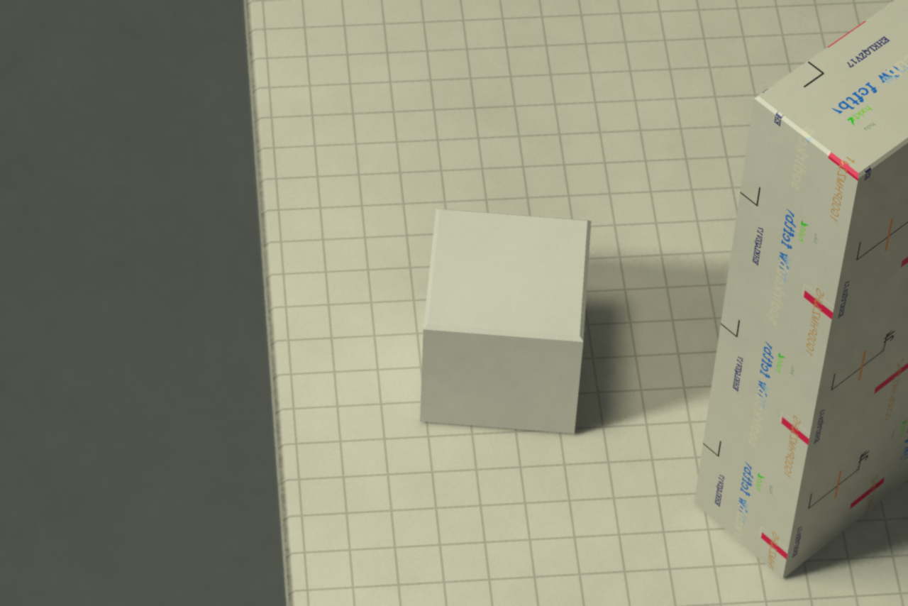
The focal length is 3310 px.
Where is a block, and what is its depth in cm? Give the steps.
Location: (504, 321)
Edge pixels: (496, 426), (512, 214)
Apparent size = sqrt((512 - 496)^2 + (426 - 214)^2) = 213 px
Physical size ≈ 6.3 cm
Distance = focal length * physical size / apparent size = 3310 * 6.3 / 213 = 97.9 cm
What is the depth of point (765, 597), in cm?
94.4
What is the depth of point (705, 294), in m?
1.014
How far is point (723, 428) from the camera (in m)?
0.927
